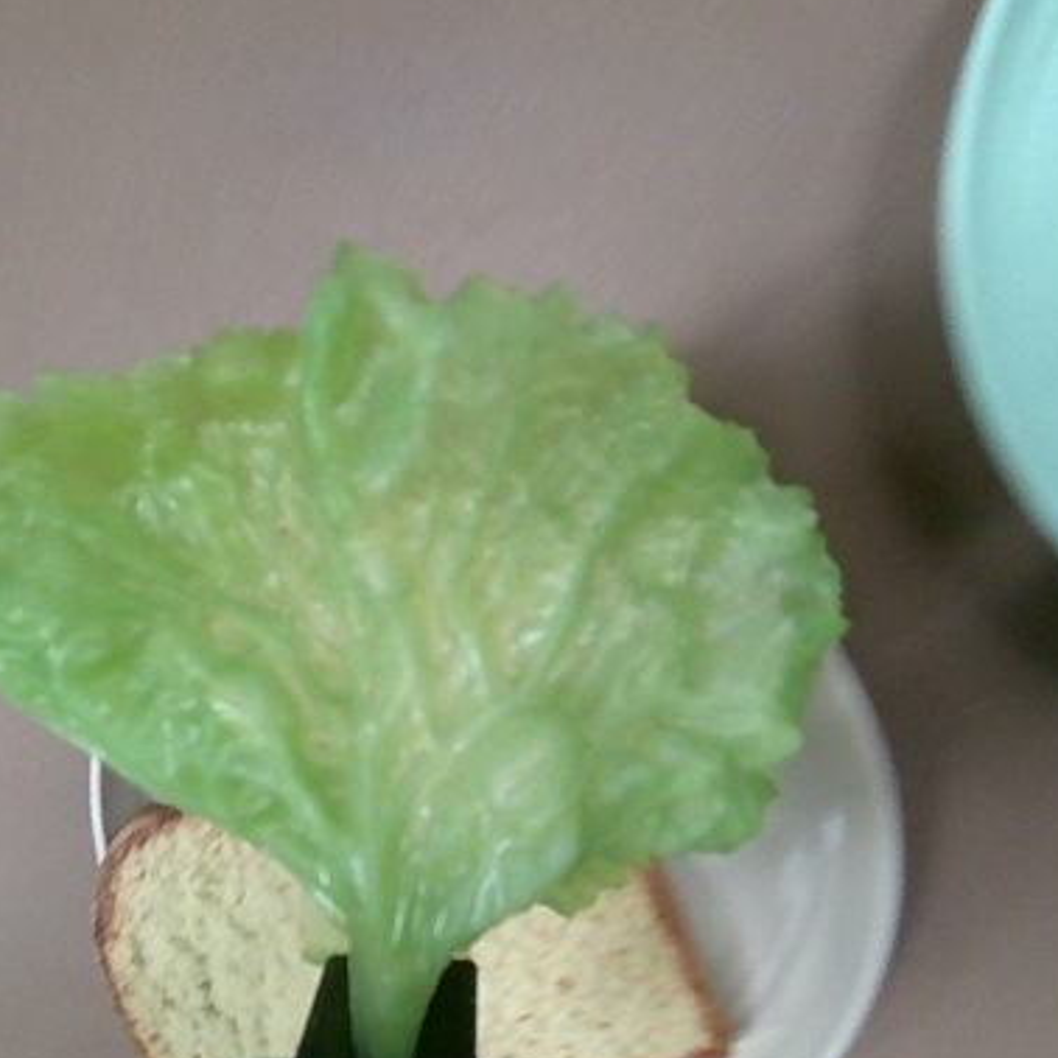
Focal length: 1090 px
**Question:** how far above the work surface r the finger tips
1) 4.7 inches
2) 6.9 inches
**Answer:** 1

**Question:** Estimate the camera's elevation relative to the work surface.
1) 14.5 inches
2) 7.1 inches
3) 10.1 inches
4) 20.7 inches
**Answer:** 3

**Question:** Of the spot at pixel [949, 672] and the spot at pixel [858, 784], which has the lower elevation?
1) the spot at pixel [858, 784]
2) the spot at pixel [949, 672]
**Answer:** 2

